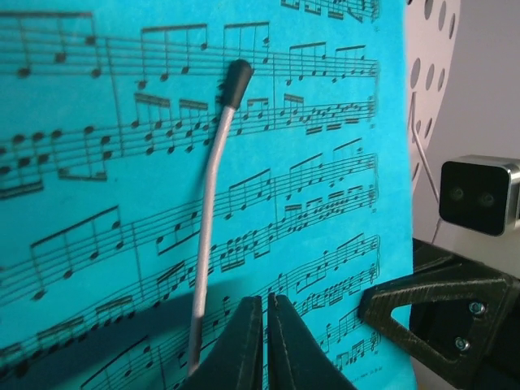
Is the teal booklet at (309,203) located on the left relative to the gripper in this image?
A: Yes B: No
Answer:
B
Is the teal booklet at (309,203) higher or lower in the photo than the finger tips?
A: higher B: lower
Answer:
A
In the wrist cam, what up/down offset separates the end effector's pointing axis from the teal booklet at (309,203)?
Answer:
1.7 cm up
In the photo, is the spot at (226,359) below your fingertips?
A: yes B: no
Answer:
A
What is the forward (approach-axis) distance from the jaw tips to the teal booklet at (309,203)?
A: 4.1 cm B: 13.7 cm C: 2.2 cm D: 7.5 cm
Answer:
A
